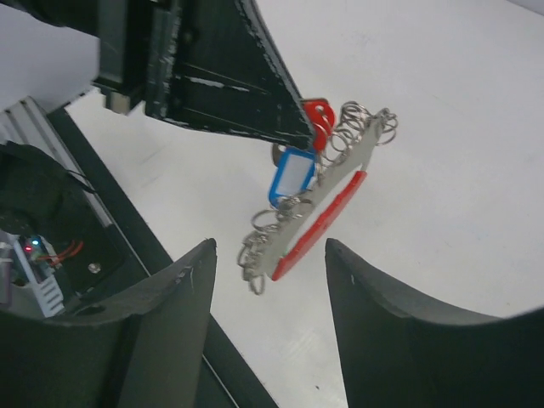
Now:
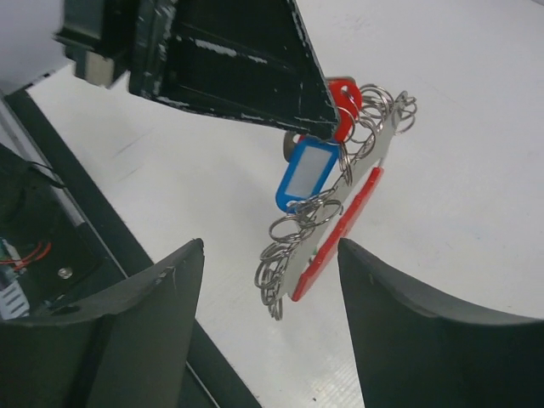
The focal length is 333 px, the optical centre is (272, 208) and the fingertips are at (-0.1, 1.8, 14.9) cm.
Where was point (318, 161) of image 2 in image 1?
[302, 167]
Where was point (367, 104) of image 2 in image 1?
[350, 118]
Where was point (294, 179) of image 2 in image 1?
[282, 181]
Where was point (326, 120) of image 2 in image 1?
[302, 133]
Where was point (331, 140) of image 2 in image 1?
[308, 150]
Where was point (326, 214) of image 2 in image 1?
[301, 211]
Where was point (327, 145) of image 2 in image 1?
[307, 154]
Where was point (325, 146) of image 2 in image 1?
[305, 154]
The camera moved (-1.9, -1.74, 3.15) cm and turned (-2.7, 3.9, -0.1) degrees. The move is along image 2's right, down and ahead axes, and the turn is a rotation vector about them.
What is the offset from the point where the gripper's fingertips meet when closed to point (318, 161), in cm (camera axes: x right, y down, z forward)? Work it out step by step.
In image 1: (302, 167)
Lens distortion: small
Without the rotation = (302, 167) rotated by (2.7, -3.9, 0.1) degrees = (279, 151)
Parallax in x = 279 - 318 = -39 px
Pixels from centre = 279 - 272 = 7 px
Depth = (focal length * move right - pixels from centre * move ahead) / parallax = (333 * (-1.9) - 7 * 3.15) / (-39) = (-632.7 - 22.05) / (-39) = -654.75 / (-39) = 16.8 cm
Right of the camera = (x - centre x) * depth / focal length = (318 - 272) * 16.8 / 333 = 2.3 cm
Down from the camera = (y - centre y) * depth / focal length = (161 - 208) * 16.8 / 333 = -2.4 cm
From the fingertips = (right, down, depth) - fingertips = (2.3, -2.4, 16.8) - (-0.1, 1.8, 14.9) = (2.4, -4.2, 1.9) cm
Would the fingertips close on that exact spot? no
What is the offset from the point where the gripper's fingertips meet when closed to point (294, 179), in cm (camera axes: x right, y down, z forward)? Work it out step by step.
In image 1: (282, 181)
Lens distortion: small
Without the rotation = (282, 181) rotated by (2.7, -3.9, 0.1) degrees = (259, 165)
Parallax in x = 259 - 294 = -35 px
Pixels from centre = 259 - 272 = -13 px
Depth = (focal length * move right - pixels from centre * move ahead) / parallax = (333 * (-1.9) - (-13) * 3.15) / (-35) = (-632.7 - (-40.95)) / (-35) = -591.75 / (-35) = 16.9 cm
Right of the camera = (x - centre x) * depth / focal length = (294 - 272) * 16.9 / 333 = 1.1 cm
Down from the camera = (y - centre y) * depth / focal length = (179 - 208) * 16.9 / 333 = -1.5 cm
From the fingertips = (right, down, depth) - fingertips = (1.1, -1.5, 16.9) - (-0.1, 1.8, 14.9) = (1.2, -3.3, 2.0) cm
Would the fingertips close on that exact spot? no
